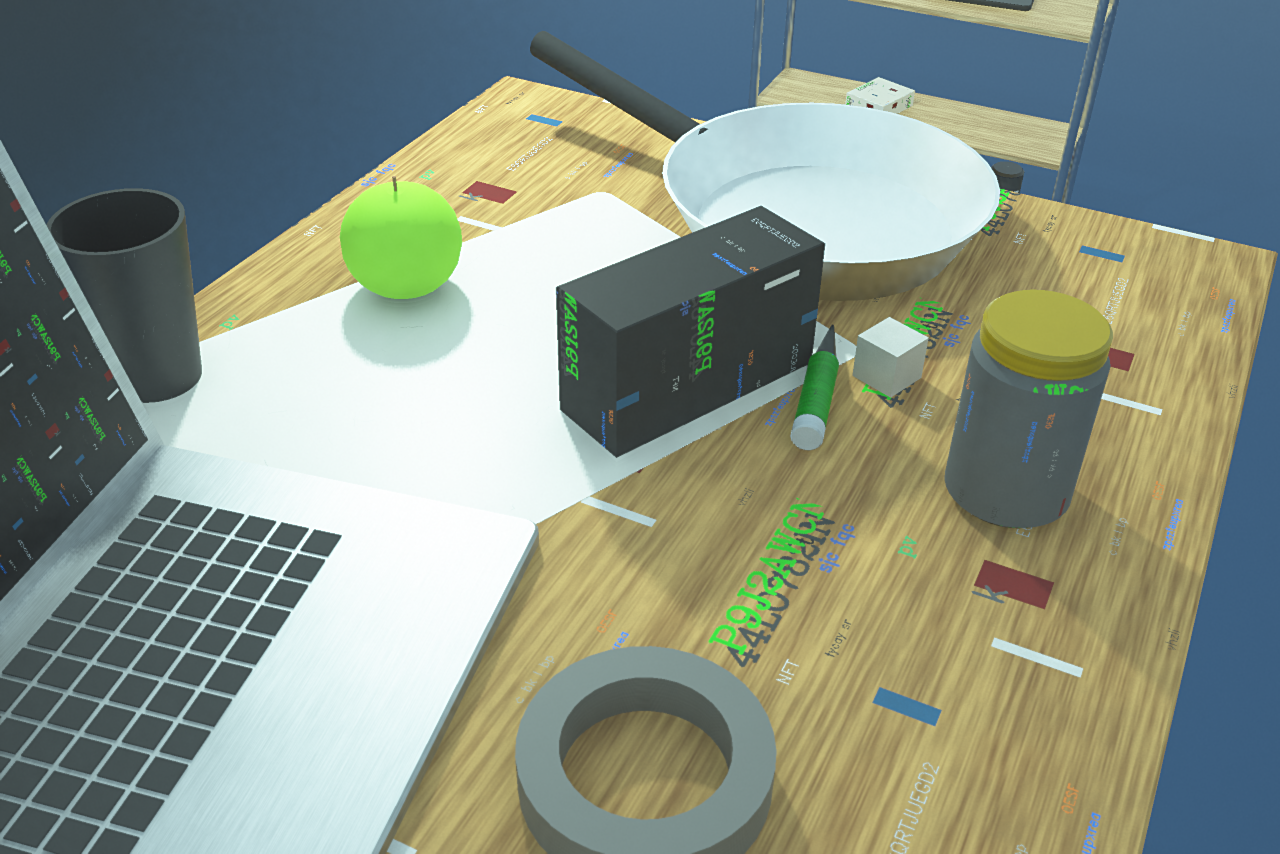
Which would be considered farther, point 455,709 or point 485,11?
point 485,11

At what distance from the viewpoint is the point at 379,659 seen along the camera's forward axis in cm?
62.1

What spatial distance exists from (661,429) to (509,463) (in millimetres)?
92

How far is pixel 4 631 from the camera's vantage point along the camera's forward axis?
63.2 cm

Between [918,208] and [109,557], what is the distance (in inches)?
24.41

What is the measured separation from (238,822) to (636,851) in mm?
169

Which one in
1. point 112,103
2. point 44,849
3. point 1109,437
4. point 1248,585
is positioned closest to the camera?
point 44,849

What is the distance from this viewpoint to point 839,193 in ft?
3.282

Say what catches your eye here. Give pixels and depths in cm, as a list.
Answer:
- jar (1028, 407): 65.8 cm
- marker (816, 395): 77.6 cm

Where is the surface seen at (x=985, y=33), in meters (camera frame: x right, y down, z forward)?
(0.772, -0.879, 2.917)

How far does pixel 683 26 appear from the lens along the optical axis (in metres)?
2.927

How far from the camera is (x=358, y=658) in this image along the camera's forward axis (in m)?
0.621

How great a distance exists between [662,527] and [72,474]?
1.021 ft

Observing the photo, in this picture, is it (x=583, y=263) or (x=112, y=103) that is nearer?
(x=583, y=263)

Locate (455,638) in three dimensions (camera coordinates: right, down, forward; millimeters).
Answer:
(-89, 102, 632)

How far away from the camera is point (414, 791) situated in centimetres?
57.2

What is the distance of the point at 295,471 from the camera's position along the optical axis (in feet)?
2.444

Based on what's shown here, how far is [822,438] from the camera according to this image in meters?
0.757
